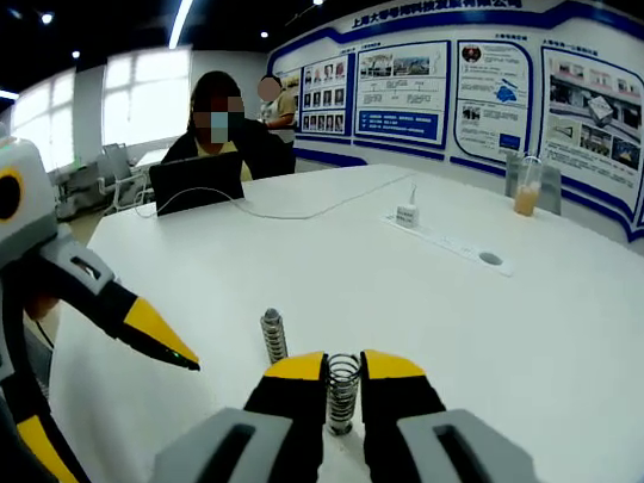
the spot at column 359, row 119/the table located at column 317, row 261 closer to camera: the table located at column 317, row 261
